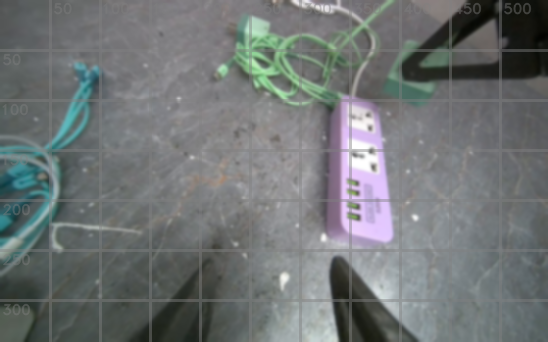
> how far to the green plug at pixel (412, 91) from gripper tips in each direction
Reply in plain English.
I'd say 13.2 cm to the right, 6.2 cm up and 12.4 cm forward.
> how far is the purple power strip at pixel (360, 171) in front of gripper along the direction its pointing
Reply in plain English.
Estimated 10.4 cm.
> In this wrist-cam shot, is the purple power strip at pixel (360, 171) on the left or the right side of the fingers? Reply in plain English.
Confirmed: right.
